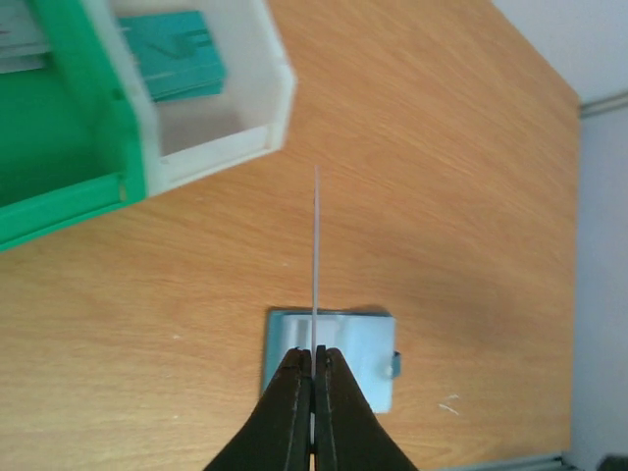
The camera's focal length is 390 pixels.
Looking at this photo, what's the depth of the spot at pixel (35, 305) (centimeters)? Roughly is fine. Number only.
25

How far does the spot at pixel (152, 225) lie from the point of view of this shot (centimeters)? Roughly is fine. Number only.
29

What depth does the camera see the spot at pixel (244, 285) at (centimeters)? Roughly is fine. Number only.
33

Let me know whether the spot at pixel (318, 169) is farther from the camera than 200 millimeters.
yes

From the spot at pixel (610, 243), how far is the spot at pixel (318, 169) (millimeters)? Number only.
664

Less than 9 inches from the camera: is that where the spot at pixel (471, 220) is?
no

